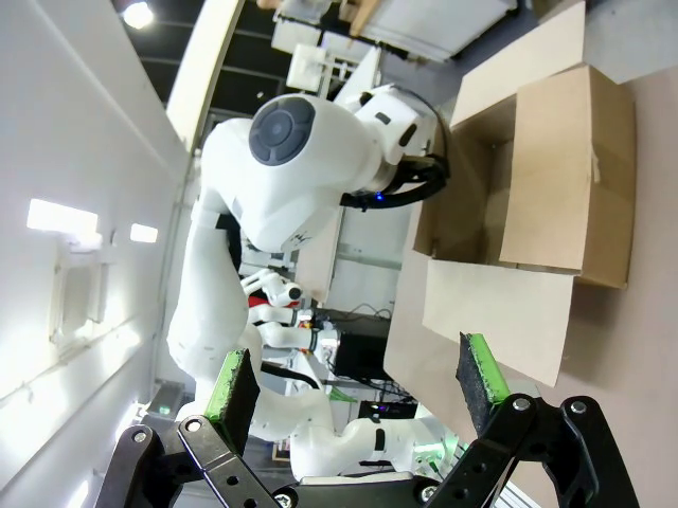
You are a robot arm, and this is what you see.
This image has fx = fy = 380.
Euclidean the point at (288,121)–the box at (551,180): 30 cm.
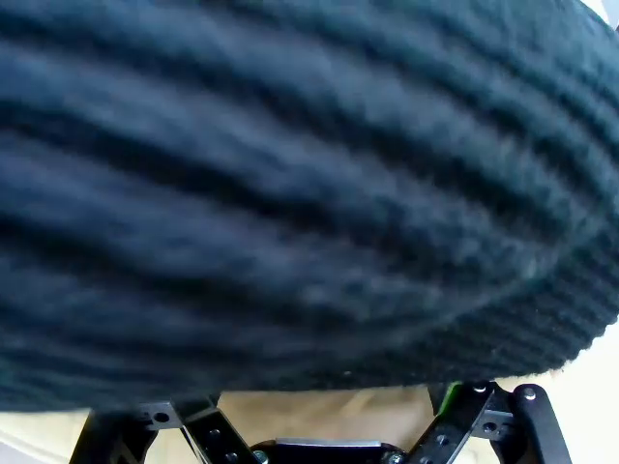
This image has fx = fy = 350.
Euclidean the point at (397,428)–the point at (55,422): 26 cm.
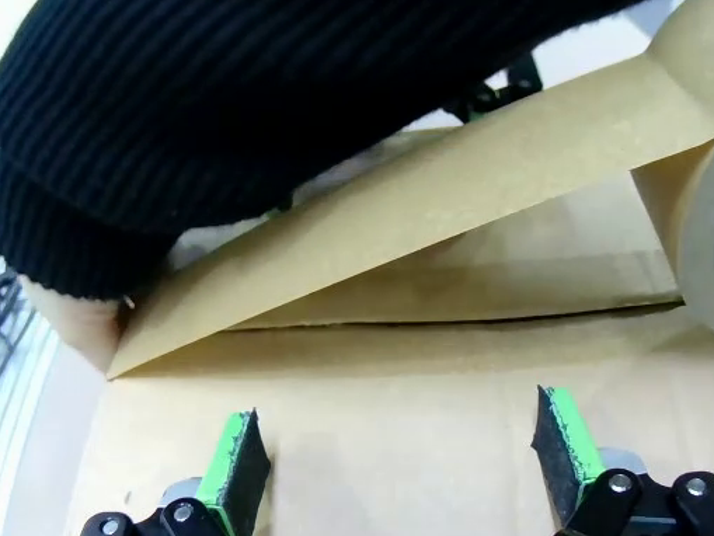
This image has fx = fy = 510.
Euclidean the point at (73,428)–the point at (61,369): 6 cm.
